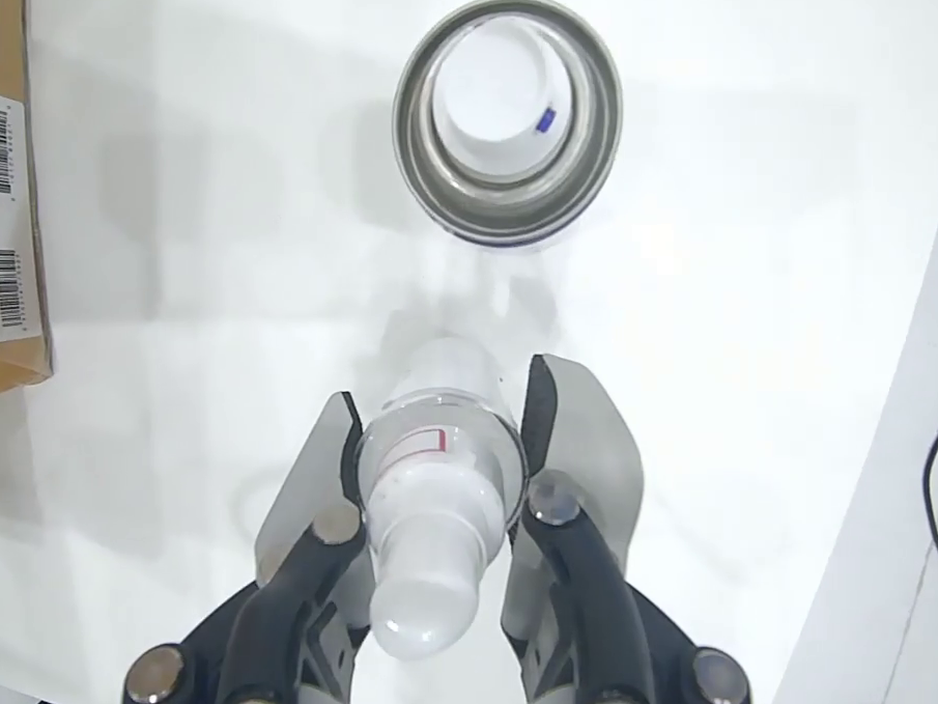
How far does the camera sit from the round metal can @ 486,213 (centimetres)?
9.3 centimetres
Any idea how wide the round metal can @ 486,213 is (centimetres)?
4.2 centimetres
